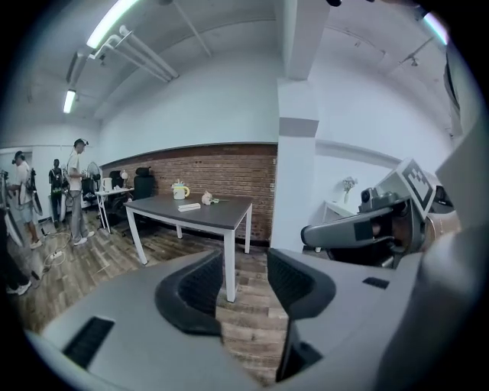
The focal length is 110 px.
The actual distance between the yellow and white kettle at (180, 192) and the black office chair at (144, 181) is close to 122.3 cm.
